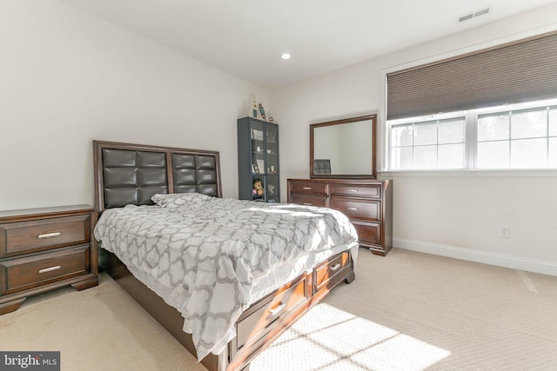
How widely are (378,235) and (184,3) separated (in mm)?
3314

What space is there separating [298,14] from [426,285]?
2.97m

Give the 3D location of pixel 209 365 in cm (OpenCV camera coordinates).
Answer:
(-34, 88, 116)

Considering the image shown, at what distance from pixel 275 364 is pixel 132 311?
1.18m

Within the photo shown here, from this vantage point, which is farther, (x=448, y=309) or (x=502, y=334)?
(x=448, y=309)

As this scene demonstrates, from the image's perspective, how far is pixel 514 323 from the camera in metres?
1.63

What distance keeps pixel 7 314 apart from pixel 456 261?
13.7 ft

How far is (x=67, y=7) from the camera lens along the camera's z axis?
235cm

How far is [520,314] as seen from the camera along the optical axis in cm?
173

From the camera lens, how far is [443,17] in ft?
8.32

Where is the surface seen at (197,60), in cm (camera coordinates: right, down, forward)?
(-118, -184, 349)

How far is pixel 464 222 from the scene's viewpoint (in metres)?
2.86

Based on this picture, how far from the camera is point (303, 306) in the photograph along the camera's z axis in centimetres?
165

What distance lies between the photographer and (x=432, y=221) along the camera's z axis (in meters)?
3.07

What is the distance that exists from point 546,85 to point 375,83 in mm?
1712

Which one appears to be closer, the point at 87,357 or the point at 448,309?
the point at 87,357

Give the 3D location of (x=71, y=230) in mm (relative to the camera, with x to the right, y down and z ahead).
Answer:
(-1768, 387, 2035)

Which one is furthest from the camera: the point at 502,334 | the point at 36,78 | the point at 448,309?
the point at 36,78

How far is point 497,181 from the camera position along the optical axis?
8.73ft

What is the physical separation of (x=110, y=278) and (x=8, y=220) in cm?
95

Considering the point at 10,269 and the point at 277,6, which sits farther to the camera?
the point at 277,6

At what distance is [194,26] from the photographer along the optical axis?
106 inches

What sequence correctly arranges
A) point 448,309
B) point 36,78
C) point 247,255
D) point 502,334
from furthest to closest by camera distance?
point 36,78 → point 448,309 → point 502,334 → point 247,255
